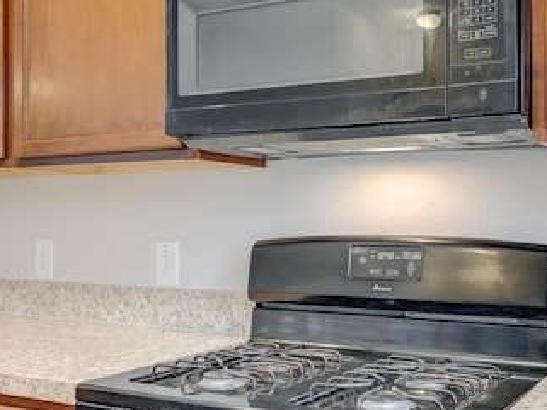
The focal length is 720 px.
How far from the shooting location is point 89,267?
2.17 m

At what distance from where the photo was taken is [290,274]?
1.71 metres

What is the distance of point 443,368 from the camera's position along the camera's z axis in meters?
1.40

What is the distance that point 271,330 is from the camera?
5.69 ft

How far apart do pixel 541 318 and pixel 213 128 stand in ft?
2.52

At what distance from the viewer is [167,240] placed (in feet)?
6.65

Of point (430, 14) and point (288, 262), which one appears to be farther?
point (288, 262)

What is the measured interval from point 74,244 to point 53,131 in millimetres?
486

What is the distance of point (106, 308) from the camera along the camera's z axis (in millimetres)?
2119

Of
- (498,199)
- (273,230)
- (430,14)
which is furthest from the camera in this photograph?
(273,230)

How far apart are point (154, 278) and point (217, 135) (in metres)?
0.67

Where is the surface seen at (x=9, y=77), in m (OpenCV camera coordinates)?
(-0.67, -0.32, 1.92)

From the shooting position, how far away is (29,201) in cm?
232

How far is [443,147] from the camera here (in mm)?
1533

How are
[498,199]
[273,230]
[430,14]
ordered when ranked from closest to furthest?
[430,14] → [498,199] → [273,230]

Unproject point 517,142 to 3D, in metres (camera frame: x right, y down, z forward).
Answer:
(0.47, -0.12, 1.37)

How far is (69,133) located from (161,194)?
0.33m

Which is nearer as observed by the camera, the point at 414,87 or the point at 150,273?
the point at 414,87

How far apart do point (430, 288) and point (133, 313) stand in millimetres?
921

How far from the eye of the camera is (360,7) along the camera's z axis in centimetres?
134

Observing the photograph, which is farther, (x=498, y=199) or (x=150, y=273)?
(x=150, y=273)

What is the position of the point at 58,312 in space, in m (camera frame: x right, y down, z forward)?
(-0.64, 0.32, 2.21)

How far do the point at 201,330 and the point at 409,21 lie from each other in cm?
103
